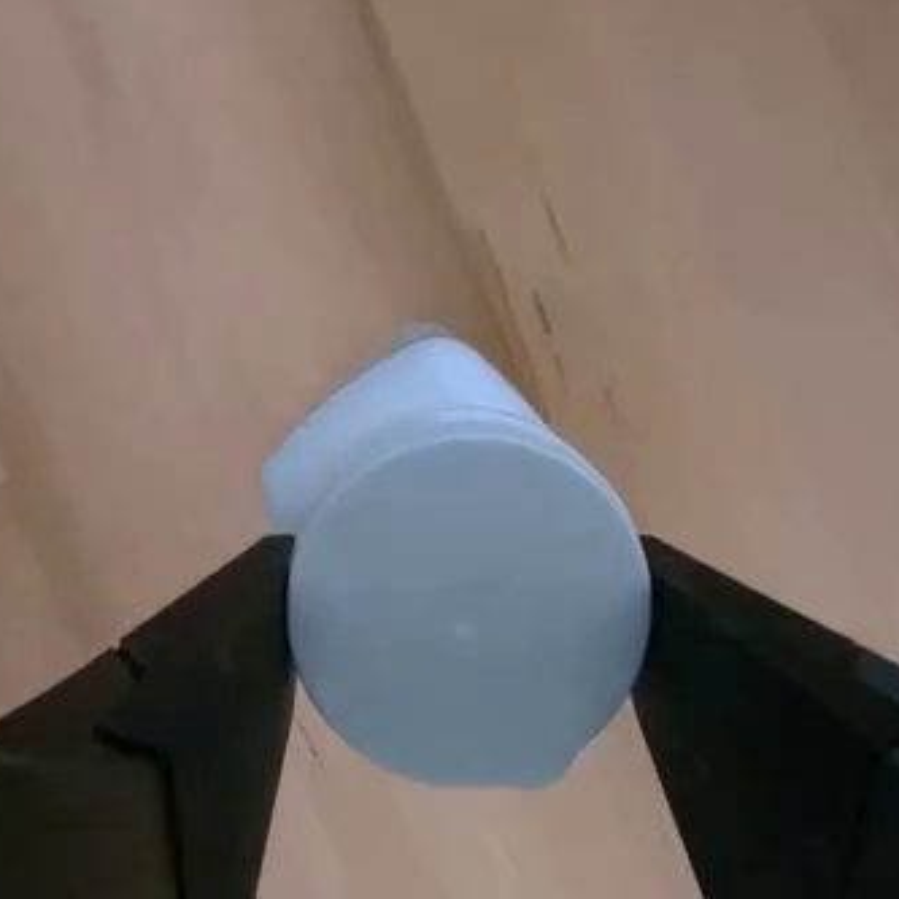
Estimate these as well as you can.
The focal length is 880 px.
<question>I'm about to grab the white cap. How wide is it? Reply in plain English.</question>
<answer>Something like 4.9 centimetres.</answer>
<question>Quick one: depth of the white cap? Reply in plain English.</question>
<answer>That's 9.3 centimetres.</answer>
